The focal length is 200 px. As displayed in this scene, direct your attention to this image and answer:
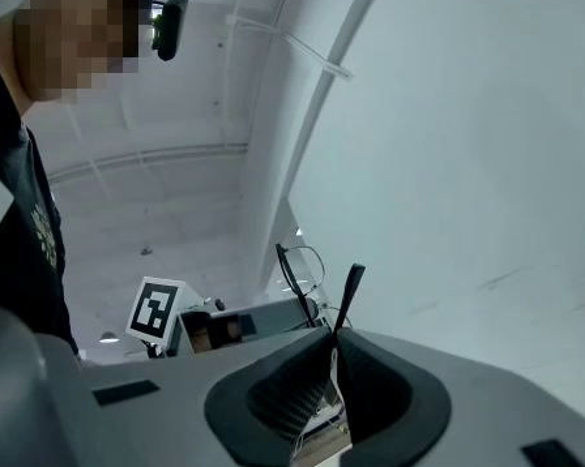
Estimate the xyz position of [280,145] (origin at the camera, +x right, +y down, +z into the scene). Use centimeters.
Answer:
(-12.0, -72.9, 157.2)

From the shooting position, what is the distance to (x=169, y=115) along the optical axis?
6.236 feet

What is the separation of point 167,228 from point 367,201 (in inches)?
161.89

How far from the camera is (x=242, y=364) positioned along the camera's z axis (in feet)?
0.239

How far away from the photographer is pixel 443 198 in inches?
18.06

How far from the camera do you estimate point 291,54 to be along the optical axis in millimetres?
1127

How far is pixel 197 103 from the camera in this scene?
1904mm

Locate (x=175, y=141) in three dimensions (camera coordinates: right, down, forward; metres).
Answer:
(-1.457, -1.090, 2.181)

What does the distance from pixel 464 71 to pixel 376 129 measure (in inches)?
14.60

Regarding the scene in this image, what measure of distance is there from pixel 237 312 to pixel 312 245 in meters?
1.202

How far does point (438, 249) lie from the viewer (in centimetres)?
50.3

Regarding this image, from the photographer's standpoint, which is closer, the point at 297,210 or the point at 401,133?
the point at 401,133

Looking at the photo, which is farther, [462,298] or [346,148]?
[346,148]

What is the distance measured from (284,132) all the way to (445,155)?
128.9cm

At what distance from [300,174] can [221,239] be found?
153.66 inches

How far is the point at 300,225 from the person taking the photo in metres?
1.481

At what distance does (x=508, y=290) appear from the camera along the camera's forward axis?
0.997 ft

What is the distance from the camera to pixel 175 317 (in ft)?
0.526

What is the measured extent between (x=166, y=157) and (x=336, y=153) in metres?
2.357

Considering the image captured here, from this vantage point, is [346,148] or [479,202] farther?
[346,148]

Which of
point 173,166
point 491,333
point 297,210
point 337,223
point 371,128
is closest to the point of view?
point 491,333

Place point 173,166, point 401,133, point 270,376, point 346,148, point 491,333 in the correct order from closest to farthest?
point 270,376, point 491,333, point 401,133, point 346,148, point 173,166

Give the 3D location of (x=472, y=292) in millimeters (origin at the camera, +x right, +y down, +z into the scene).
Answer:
(505, 179, 406)
